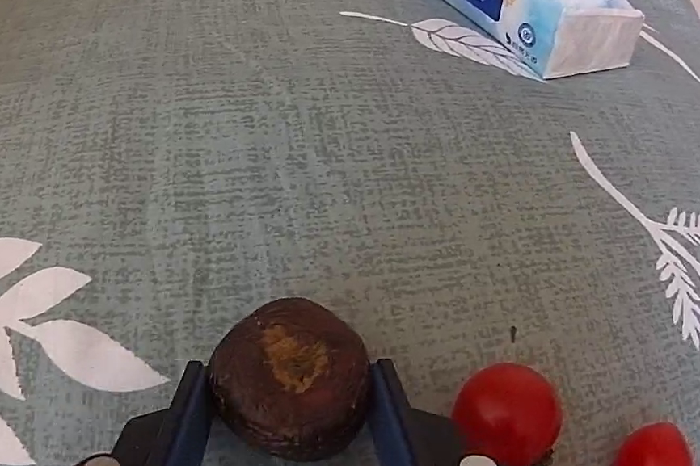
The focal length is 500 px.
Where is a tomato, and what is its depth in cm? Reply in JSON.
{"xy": [507, 412], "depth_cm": 10.3}
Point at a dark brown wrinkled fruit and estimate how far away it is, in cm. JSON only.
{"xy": [287, 371], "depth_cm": 10.8}
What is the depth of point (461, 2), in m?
0.25
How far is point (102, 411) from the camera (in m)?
0.12
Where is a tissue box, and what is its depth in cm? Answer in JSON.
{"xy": [529, 0], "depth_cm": 20.1}
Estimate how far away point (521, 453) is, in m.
0.10
